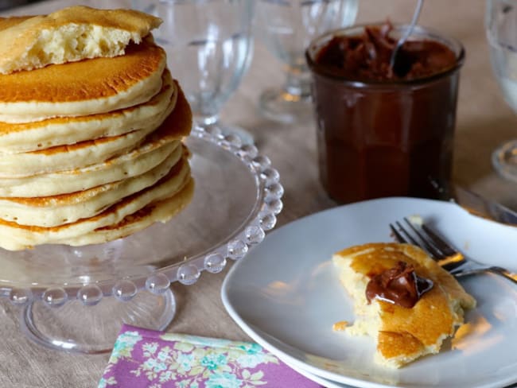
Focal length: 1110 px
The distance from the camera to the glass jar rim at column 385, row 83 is 62 cm.
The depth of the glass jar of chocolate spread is 63 cm.
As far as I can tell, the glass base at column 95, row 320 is 59 cm from the camera.
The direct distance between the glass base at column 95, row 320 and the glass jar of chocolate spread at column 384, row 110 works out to 20 cm.
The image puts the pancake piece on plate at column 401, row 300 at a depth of 54 cm.
